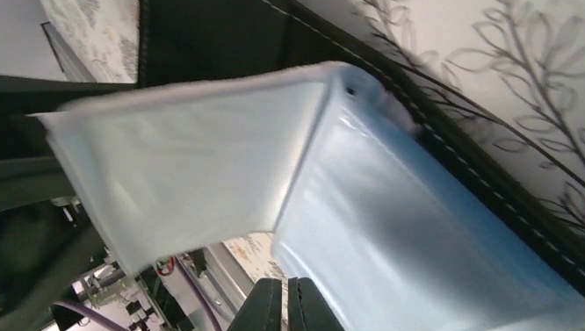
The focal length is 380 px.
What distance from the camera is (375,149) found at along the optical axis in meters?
0.084

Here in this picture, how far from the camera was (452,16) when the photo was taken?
0.227 feet

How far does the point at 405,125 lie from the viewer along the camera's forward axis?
0.275 feet

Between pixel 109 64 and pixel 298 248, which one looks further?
pixel 109 64

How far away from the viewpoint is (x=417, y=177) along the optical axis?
3.14 inches

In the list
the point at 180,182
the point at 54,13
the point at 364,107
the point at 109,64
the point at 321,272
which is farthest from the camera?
the point at 54,13

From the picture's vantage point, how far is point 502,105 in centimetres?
7.0

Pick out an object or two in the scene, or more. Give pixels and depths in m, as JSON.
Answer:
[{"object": "grey-blue inner panel", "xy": [436, 238], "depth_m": 0.083}]

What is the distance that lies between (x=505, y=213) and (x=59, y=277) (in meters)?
0.133

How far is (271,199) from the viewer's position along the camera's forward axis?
4.83 inches

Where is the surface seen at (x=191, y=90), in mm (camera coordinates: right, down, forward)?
(-24, -17, 86)

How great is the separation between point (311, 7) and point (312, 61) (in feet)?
0.046

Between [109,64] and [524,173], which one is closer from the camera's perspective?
[524,173]

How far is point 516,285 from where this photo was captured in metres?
0.074

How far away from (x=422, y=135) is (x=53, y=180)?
10.6 cm

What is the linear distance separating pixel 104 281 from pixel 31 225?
12.399ft

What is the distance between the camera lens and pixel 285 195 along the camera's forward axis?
121 mm

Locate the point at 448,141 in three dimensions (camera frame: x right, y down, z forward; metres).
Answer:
(0.032, -0.005, 0.078)
